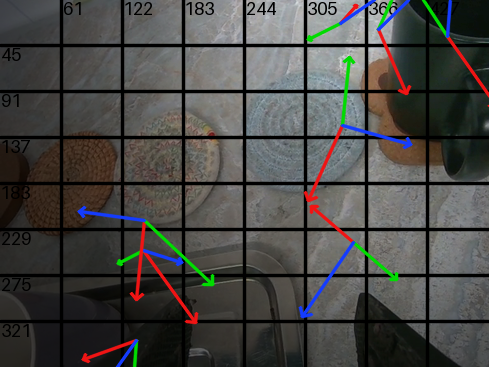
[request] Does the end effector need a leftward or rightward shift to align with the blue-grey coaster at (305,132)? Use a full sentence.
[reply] Measured against the claw, the blue-grey coaster at (305,132) lies right.
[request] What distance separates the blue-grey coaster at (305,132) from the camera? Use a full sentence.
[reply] From the viewpoint of this photo, the blue-grey coaster at (305,132) is 257 millimeters away.
